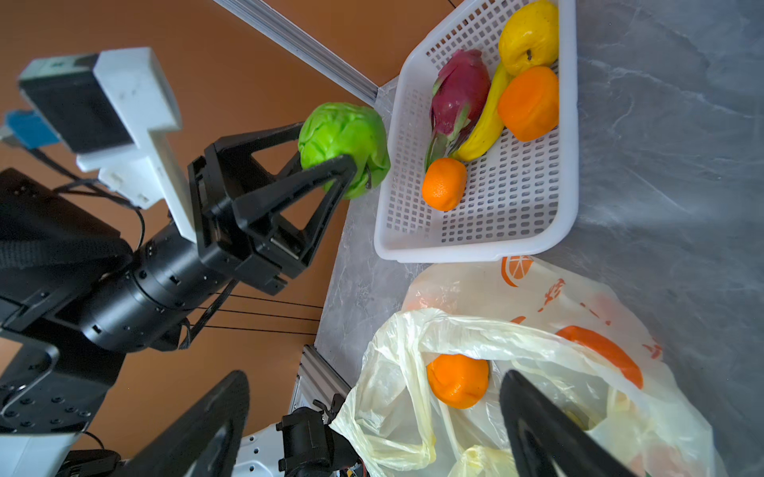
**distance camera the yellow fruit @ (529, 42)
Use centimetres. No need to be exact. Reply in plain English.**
From where the picture was taken, the yellow fruit @ (529, 42) is about 33 cm away.

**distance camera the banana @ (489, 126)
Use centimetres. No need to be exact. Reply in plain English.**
From where the picture was taken, the banana @ (489, 126) is about 38 cm away.

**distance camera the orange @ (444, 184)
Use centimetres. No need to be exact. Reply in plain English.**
From where the picture was taken, the orange @ (444, 184) is about 38 cm away.

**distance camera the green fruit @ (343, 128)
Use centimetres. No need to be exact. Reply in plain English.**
From where the picture was taken, the green fruit @ (343, 128) is about 18 cm away.

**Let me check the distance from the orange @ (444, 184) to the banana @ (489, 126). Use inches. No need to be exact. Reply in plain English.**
Between the orange @ (444, 184) and the banana @ (489, 126), the distance is 4 in.

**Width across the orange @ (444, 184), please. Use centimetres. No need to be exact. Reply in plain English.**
The real-world width of the orange @ (444, 184) is close to 6 cm.

